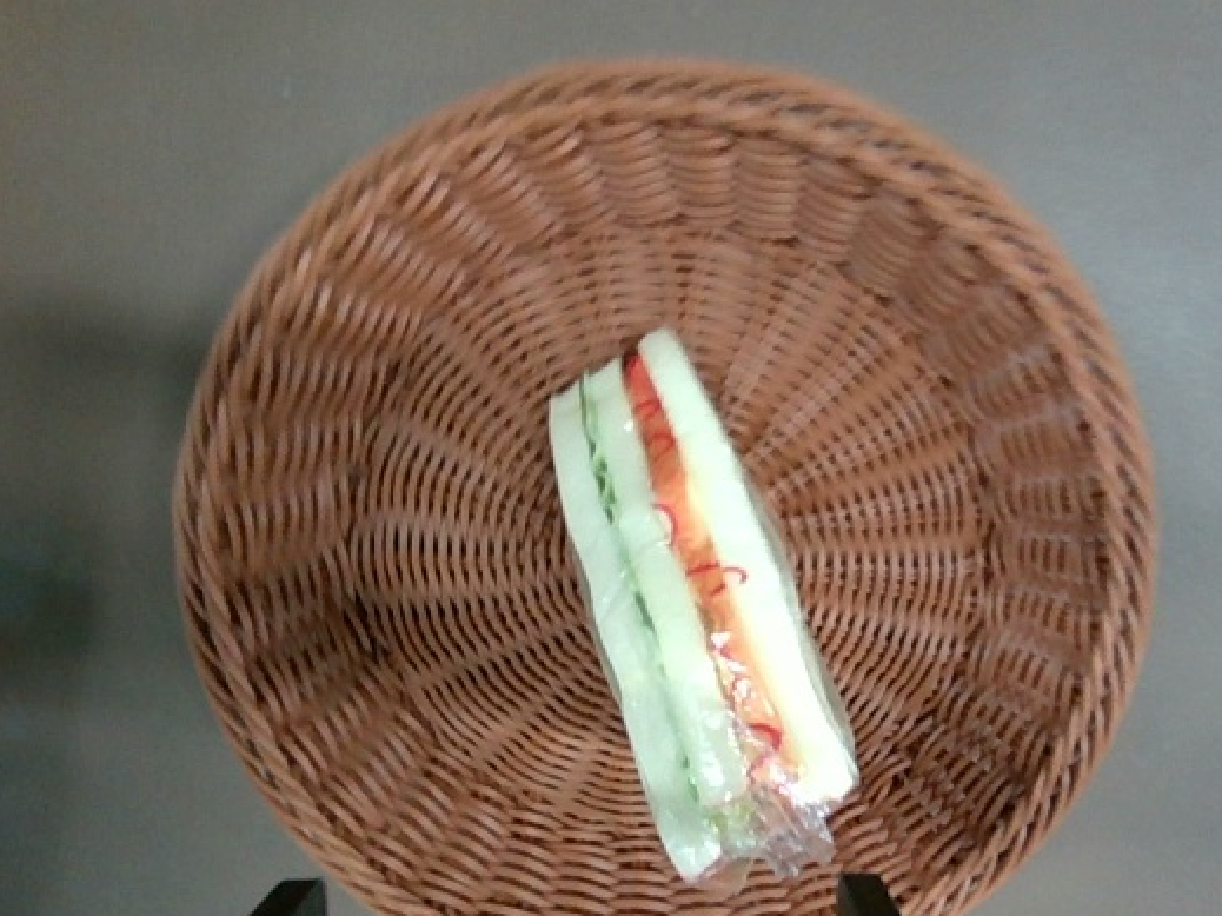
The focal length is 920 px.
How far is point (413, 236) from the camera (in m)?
0.263
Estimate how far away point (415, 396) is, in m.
0.299
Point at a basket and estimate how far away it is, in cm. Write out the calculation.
Position in the image: (910, 368)
Edge pixels: (223, 727), (1108, 334)
Apparent span = √((1108 - 223)² + (727 - 334)²) = 968 px
Real span ≈ 28.8 cm
Depth = focal length · real span / apparent span = 920 · 28.8 / 968 = 27.4 cm
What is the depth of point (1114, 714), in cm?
27.9
